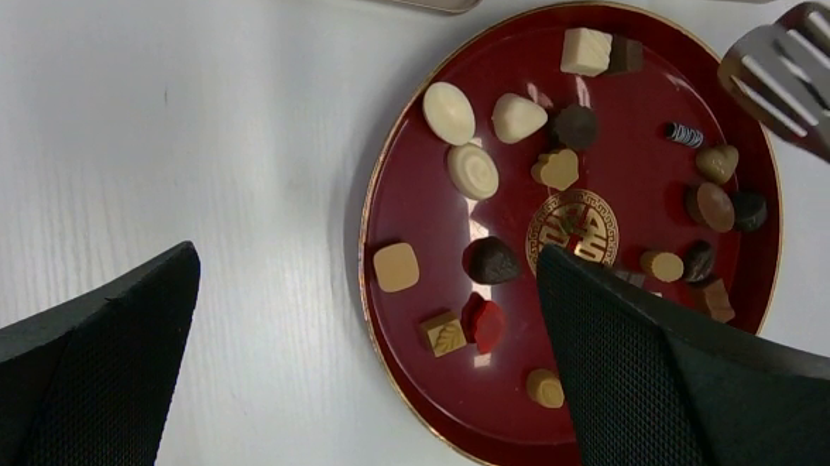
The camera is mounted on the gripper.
- A puck slides from the chocolate located at <578, 123> horizontally toward the left border of the image. Will it go over the image's central vertical line?
[a] yes
[b] no
- a
- If the robot grabbed at the view's centre and missed the gold emblem located at <573, 219>, which way should the next attempt move, right or left?
[a] left
[b] right
- b
- If the frame stays fixed, which way must the picture move to put the chocolate located at <578, 123> in the centre, left or right?
[a] left
[b] right
- a
- Would an arrow drawn from the gripper pointing away from the gold emblem located at <573, 219> aim to the left or right?
[a] left
[b] right
- a
